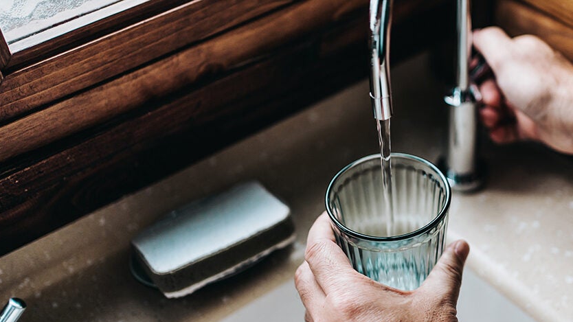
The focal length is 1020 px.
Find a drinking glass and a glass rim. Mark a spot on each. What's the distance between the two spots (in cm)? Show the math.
Drinking glass: at (407, 218), depth ~ 75.3 cm
Glass rim: at (403, 235), depth ~ 63.9 cm
Offset in the image plane ~ 1.0 cm
Depth offset = 75.3 - 63.9 = 11.4 cm
Distance = sqrt(offset in the image plane**2 + depth offset**2) = sqrt(1.0**2 + 11.4**2) = 11.4 cm
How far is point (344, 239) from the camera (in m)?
0.658
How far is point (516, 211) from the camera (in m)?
0.810
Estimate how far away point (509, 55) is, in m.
0.798
